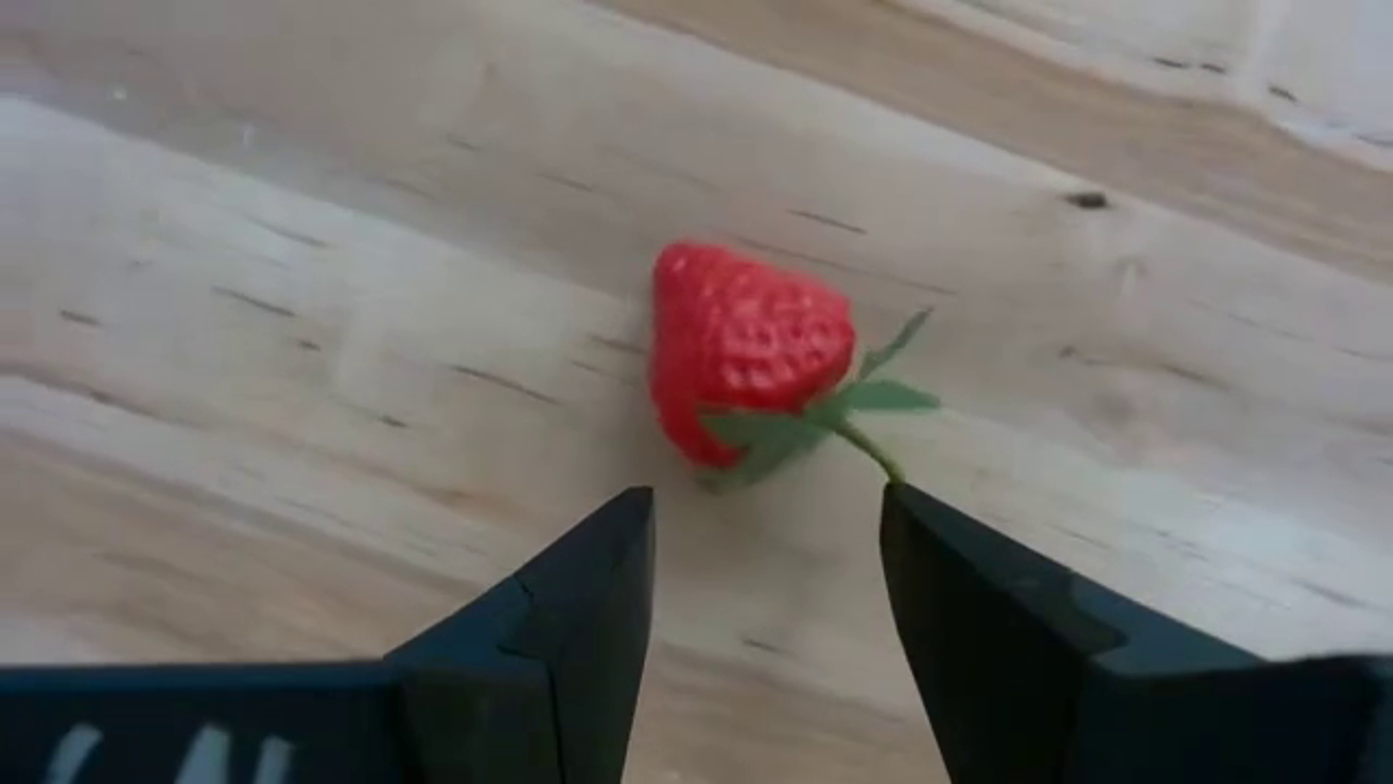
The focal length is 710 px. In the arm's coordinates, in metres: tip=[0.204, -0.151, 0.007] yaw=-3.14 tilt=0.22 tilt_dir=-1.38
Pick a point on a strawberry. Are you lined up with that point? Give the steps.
Strawberry: pixel (752, 356)
Spot straight below the gripper: (772, 478)
Offset right in the picture ≈ -0.004 m
Offset up in the picture ≈ 0.024 m
Picture right, in the arm's axes = (cos(yaw), sin(yaw)) = (cos(-3.14), sin(-3.14)) = (-1.000, -0.002)
Picture up, in the arm's axes = (-sin(yaw), cos(yaw)) = (0.002, -1.000)
Move = offset right × picture right + offset up × picture up = -0.004 × (-1.000, -0.002) + 0.024 × (0.002, -1.000) = (0.004, -0.024) m
Target = tip + move = (0.204, -0.151) + (0.004, -0.024) = (0.208, -0.175) m
Length of the move = √(0.004² + (-0.024)²) = 0.024 m
Lined up (within 0.02 m)? 0.024 ≥ 0.02, so no
